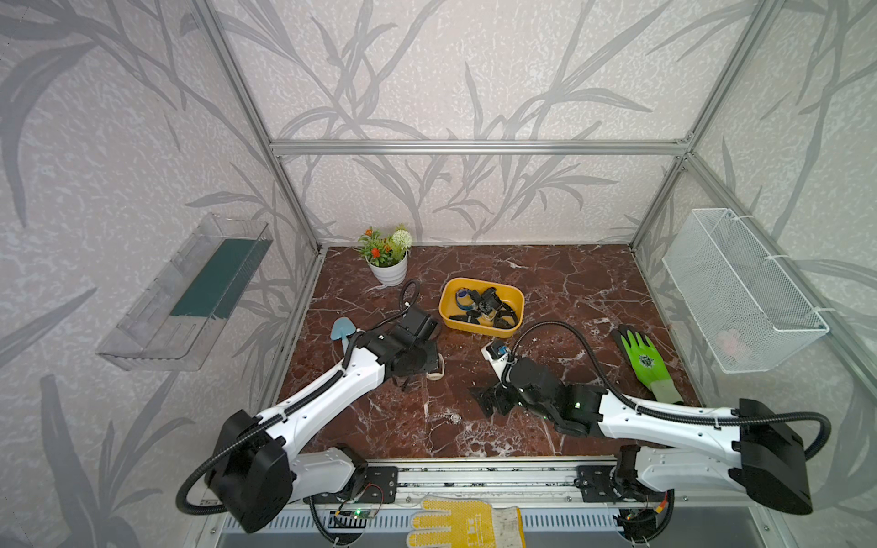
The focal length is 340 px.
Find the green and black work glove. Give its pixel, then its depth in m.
(646, 360), 0.923 m
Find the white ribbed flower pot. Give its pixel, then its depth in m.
(393, 274), 1.064 m
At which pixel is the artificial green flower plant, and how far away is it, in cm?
(381, 251), 100.4 cm
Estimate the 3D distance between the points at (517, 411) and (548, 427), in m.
0.082
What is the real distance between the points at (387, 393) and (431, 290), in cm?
35.3
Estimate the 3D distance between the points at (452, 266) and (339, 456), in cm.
68.6
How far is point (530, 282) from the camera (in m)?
1.131
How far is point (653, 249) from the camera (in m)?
1.176
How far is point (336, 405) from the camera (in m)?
0.488
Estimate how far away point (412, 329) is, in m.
0.632
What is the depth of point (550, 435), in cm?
81.9
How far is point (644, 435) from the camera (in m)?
0.510
